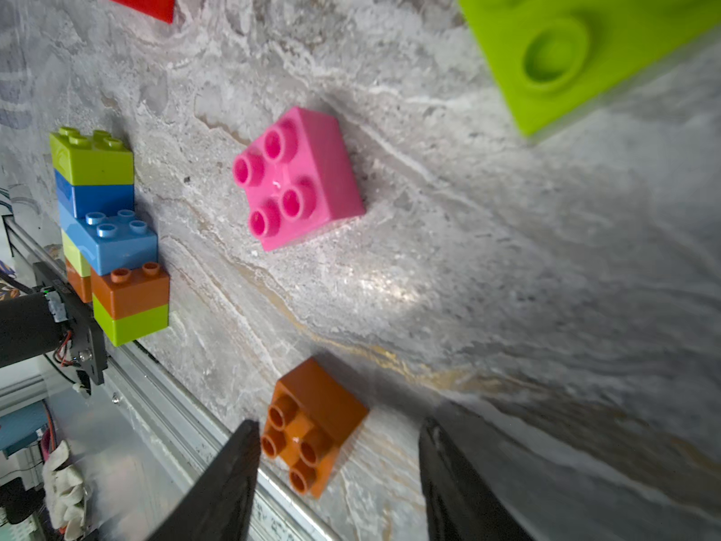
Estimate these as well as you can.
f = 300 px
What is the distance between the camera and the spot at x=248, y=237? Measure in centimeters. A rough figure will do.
13 cm

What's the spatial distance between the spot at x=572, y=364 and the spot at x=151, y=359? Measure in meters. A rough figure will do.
0.26 m

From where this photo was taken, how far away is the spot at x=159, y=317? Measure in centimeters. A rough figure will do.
19 cm

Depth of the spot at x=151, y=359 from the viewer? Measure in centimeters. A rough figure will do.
23 cm

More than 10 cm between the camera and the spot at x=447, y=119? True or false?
false

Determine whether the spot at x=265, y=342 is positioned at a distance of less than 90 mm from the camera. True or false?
false

